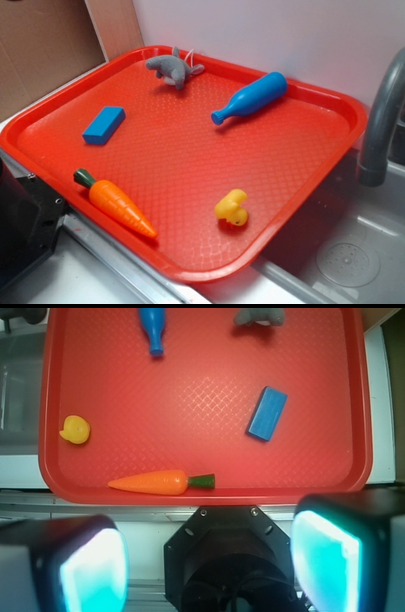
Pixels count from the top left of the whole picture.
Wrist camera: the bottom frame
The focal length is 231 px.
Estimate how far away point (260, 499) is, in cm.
25.7
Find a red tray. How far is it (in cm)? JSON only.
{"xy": [203, 417], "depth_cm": 27.3}
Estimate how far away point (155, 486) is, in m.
0.248
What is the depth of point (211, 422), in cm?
27.3
